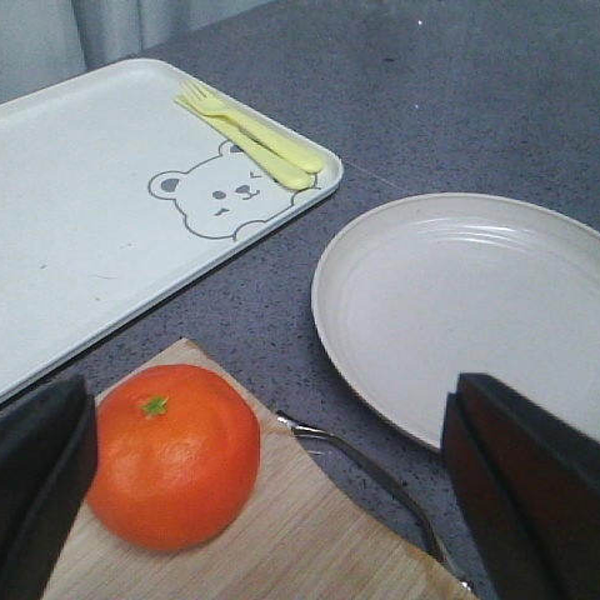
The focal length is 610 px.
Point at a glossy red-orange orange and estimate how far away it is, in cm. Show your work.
Location: (174, 480)
Edges: (163, 550), (187, 364)
Size in pixels = √((187 − 163)² + (550 − 364)²) = 188 px
Physical size ≈ 7.1 cm
Distance from the camera = focal length × physical size ÷ size in pixels = 610 × 7.1 ÷ 188 = 23.0 cm
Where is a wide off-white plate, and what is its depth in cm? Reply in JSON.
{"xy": [438, 286], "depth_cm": 38.2}
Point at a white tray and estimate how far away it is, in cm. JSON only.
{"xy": [69, 218], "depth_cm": 42.2}
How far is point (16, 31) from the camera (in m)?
0.527
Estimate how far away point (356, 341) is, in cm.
34.7
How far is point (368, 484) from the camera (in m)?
0.289
